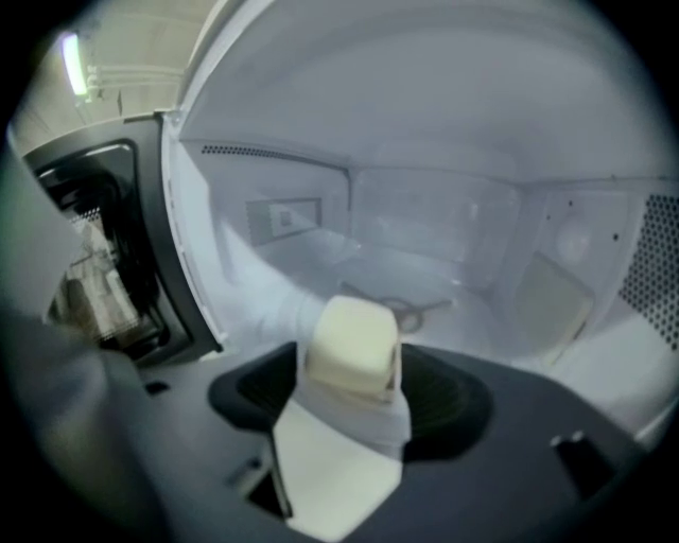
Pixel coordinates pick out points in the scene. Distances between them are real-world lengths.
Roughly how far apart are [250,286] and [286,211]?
108mm

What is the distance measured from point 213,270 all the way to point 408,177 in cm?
28.7

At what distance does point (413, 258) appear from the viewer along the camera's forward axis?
10.83 inches

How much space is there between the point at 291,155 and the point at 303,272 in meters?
0.161

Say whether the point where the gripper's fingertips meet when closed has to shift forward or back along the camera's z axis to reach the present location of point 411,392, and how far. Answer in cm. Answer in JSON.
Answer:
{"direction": "back", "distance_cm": 3.8}

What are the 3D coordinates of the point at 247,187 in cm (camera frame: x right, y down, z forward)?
(-9.9, -8.5, 14.3)

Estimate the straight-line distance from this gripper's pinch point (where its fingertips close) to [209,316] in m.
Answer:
0.130

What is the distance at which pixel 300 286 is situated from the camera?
8.60 inches

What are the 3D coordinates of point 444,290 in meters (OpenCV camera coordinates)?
(0.162, 0.035, 0.227)

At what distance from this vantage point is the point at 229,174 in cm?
11.6

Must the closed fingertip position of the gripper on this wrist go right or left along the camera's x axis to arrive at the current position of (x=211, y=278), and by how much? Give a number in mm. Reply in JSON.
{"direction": "left", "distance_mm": 114}

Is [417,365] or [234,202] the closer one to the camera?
[417,365]

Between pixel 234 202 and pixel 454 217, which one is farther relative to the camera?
pixel 454 217

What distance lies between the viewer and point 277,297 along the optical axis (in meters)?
0.193

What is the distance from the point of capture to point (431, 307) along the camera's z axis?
0.647ft

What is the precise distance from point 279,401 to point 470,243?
30.2 cm

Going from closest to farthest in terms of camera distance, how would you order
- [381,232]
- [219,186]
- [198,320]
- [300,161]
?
[219,186]
[198,320]
[300,161]
[381,232]

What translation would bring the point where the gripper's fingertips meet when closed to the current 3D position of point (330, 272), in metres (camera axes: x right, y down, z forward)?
(-0.012, -0.046, 0.149)

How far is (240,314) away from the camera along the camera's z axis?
15.5 cm

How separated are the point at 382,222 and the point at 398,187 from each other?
6.7 centimetres

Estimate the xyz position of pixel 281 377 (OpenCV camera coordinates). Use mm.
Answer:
(-32, 58, 72)

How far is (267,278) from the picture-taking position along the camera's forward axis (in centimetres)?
19.0

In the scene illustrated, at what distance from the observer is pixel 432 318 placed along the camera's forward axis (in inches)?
7.09

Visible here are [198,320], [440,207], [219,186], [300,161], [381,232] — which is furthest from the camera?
[381,232]

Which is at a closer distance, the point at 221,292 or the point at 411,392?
the point at 411,392

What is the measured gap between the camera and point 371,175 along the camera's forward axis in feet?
0.824

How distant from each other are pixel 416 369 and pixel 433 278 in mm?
224
